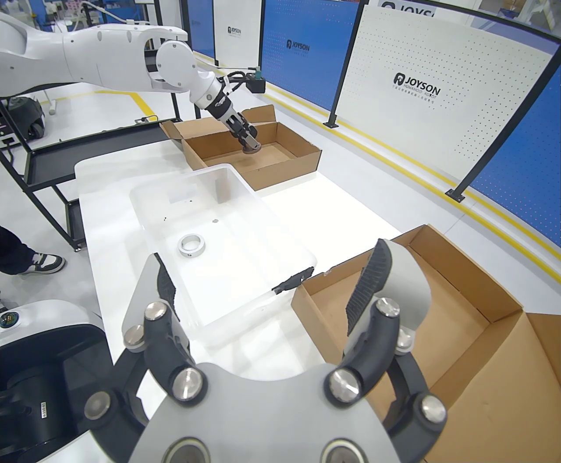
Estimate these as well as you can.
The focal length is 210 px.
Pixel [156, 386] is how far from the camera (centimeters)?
About 26.6 centimeters from the camera.

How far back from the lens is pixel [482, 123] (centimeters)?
It's about 139.3 centimeters away.

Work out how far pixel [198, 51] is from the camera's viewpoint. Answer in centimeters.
About 360.3 centimeters from the camera.

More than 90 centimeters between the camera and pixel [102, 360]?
no

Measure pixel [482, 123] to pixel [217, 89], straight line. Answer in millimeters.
approx 1949 millimeters

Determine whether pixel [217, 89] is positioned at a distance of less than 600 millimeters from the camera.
yes

